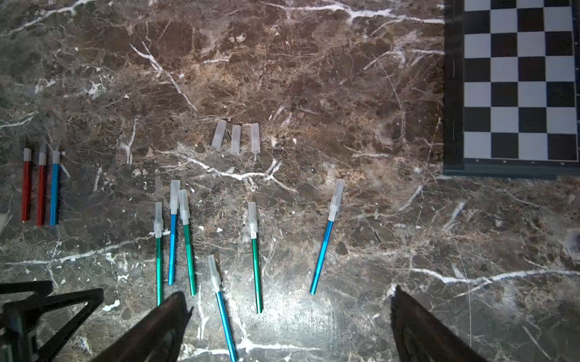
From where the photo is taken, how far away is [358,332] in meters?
0.264

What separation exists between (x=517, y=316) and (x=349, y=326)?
198 millimetres

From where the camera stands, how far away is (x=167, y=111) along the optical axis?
325 mm

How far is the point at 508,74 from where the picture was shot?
0.230m

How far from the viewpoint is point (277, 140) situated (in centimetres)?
29.8

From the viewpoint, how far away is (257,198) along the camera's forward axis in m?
0.295

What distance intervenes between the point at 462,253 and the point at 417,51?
0.259 m

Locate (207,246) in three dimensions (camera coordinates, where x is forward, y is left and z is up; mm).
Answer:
(299, 116, -84)

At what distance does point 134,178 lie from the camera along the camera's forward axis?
32.3cm

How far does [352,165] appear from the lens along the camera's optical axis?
0.282 m

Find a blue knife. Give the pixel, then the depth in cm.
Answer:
(55, 188), 33.4 cm

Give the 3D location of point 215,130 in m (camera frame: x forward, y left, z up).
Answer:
(0.312, 0.109, 0.079)

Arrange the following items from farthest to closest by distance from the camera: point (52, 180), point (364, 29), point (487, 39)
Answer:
1. point (52, 180)
2. point (364, 29)
3. point (487, 39)

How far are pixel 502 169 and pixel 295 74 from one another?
0.274 meters

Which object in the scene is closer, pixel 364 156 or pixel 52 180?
pixel 364 156

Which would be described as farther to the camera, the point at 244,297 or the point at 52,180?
the point at 52,180

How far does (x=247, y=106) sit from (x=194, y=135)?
0.308ft

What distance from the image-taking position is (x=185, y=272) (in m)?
0.300
